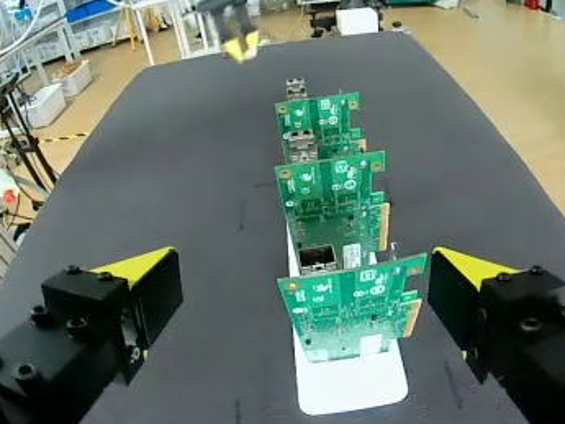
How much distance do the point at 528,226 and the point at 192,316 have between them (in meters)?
0.34

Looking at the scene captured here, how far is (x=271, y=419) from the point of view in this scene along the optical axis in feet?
0.75

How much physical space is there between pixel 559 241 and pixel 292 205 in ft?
0.91

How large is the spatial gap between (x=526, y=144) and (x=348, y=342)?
1.69 meters

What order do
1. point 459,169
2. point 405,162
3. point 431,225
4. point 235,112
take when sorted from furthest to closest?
point 235,112 → point 405,162 → point 459,169 → point 431,225

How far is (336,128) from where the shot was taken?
265 mm

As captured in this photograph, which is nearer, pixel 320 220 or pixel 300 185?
pixel 300 185

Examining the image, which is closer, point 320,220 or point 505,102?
point 320,220

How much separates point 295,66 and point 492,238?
0.50m

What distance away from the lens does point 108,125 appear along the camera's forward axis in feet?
1.96

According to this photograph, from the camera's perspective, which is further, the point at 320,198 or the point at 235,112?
the point at 235,112

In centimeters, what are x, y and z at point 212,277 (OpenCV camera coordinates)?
(-6.9, 6.6, 33.1)

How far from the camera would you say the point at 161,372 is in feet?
0.87

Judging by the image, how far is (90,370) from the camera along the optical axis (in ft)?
0.20

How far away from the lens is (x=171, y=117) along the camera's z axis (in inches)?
22.55

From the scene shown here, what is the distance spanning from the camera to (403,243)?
0.32m

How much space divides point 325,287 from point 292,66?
0.59m

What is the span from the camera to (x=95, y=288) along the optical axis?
0.243 feet

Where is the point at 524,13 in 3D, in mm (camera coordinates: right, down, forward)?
(2716, -2078, 2675)

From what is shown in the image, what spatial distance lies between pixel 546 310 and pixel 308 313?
0.400ft

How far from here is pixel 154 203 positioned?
422 millimetres

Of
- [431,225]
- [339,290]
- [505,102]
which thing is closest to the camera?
[339,290]

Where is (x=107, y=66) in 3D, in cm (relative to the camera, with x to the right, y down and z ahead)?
(-201.5, -150.2, 327.2)
